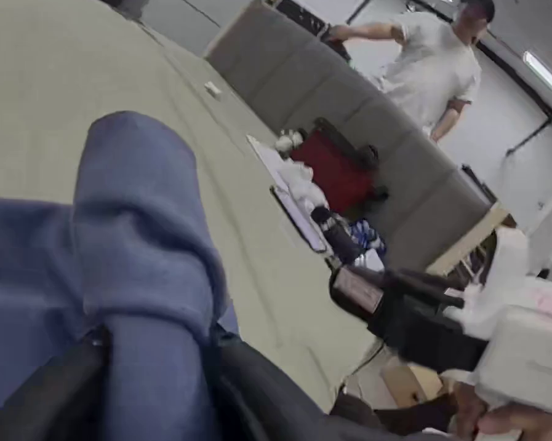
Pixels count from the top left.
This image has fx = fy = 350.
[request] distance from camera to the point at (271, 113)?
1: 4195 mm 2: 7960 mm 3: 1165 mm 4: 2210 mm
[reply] 3
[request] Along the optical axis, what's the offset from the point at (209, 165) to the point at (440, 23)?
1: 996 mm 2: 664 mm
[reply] 1
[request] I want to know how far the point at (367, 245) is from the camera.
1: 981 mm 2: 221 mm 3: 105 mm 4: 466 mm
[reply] 1
